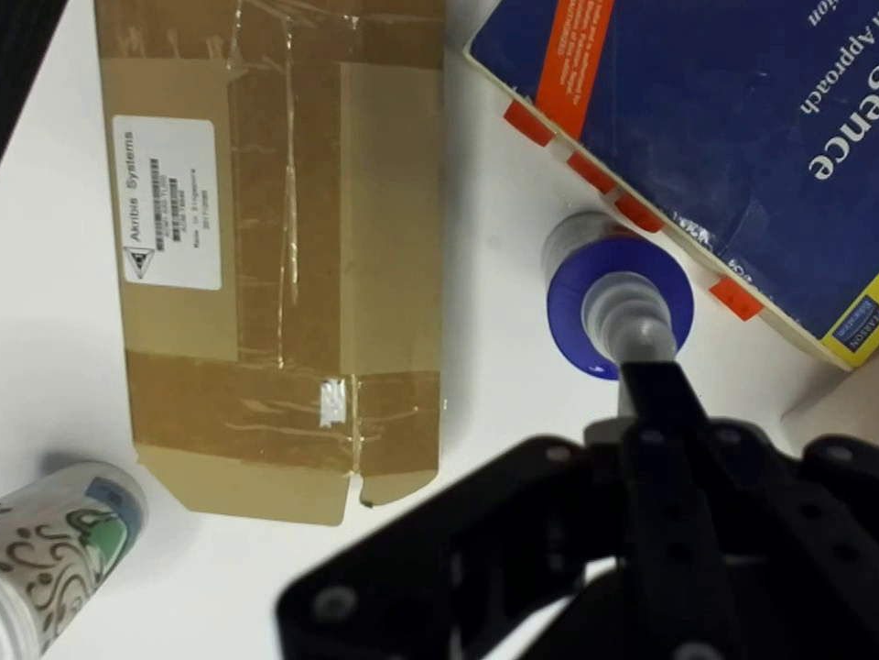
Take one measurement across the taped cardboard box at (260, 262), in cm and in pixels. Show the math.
True span ≈ 15.0 cm
Endpoints: (119, 262), (441, 262)
Span in pixels = 441 - 119 = 322 px
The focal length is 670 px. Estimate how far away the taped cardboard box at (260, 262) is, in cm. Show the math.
Distance from the camera = focal length · true span / span in pixels = 670 · 15.0 / 322 = 31.2 cm
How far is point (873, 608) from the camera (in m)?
0.076
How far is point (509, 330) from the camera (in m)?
0.362
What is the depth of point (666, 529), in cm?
9.4
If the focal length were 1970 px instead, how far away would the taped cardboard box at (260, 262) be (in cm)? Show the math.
Distance from the camera = focal length · true span / span in pixels = 1970 · 15.0 / 322 = 91.8 cm
